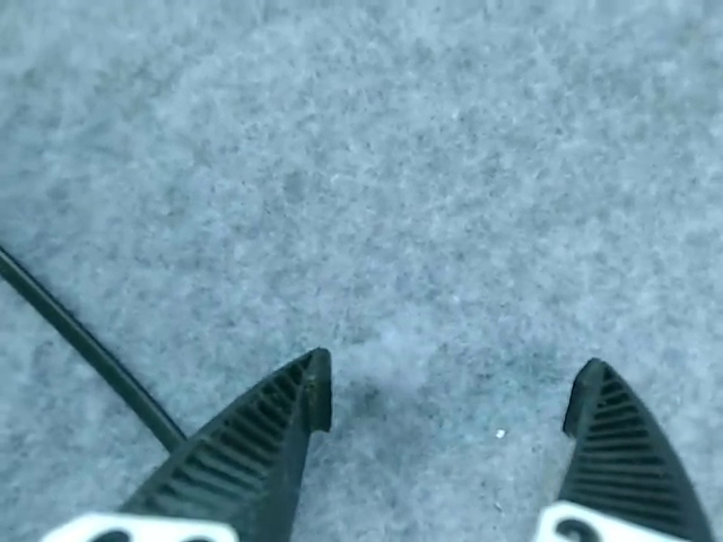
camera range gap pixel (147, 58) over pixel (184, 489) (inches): 1.8
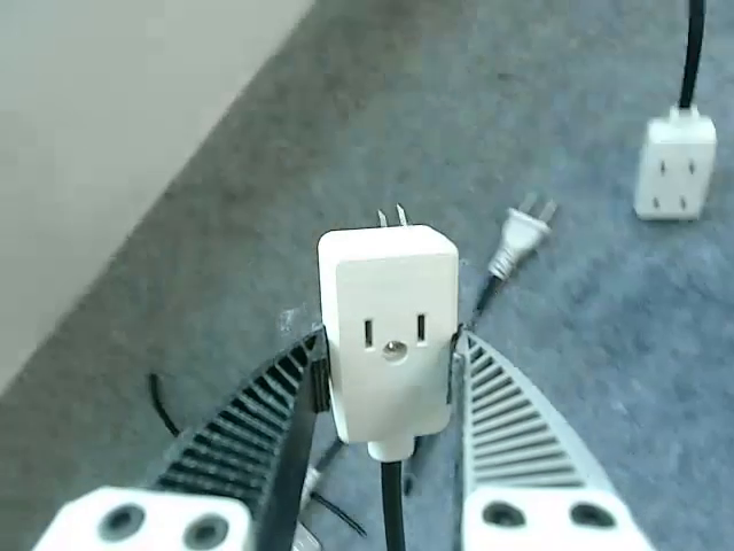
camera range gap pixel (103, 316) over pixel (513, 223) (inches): 4.8
